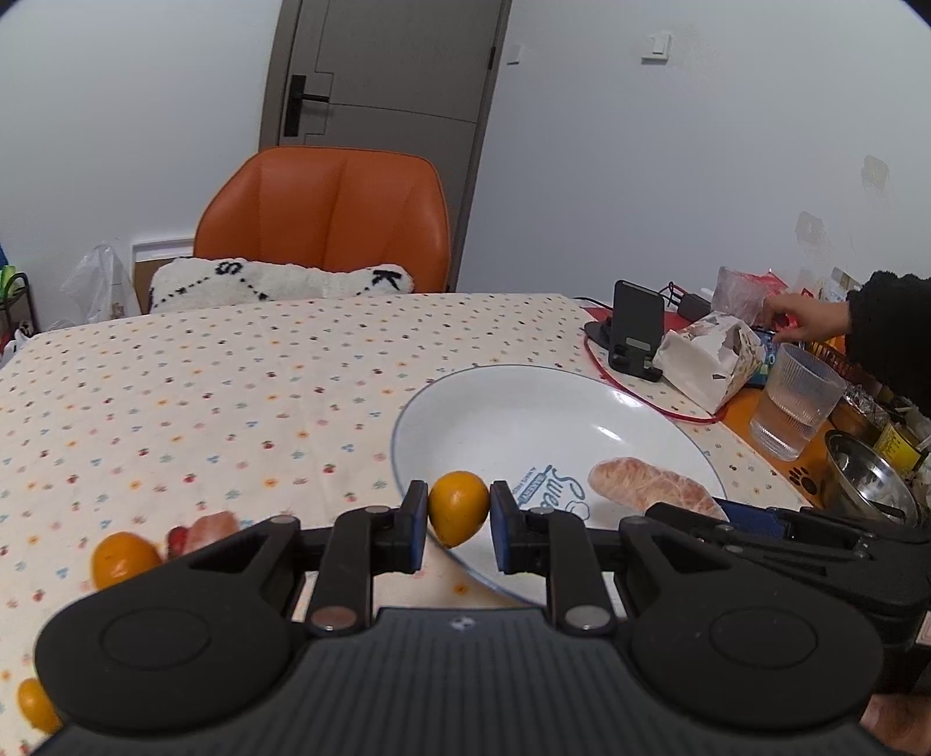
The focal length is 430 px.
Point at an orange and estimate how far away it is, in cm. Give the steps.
Position in the image: (457, 510)
Endpoints: (458, 471), (458, 545)
Apparent size = 545 - 471 = 74 px
Real size ≈ 2.6 cm
Depth = focal length × real size / apparent size = 430 × 2.6 / 74 = 15.1 cm
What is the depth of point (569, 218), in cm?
125.9
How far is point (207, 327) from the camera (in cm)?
37.5
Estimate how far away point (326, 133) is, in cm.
134.5
